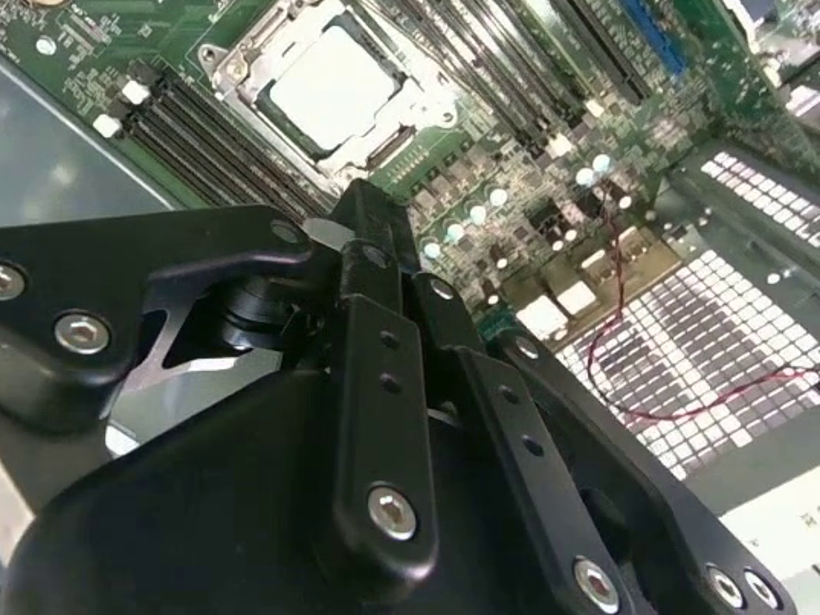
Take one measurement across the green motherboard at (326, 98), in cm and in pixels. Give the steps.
Real size ≈ 29.1 cm
Edges: (55, 98), (787, 98)
Apparent size = 787 - 55 = 732 px
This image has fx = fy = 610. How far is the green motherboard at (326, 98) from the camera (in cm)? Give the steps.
Depth = focal length * real size / apparent size = 610 * 29.1 / 732 = 24.2 cm
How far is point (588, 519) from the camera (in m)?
0.074
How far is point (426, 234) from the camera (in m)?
0.311
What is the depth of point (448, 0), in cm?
25.4
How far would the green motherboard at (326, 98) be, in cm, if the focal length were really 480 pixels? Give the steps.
Depth = focal length * real size / apparent size = 480 * 29.1 / 732 = 19.1 cm
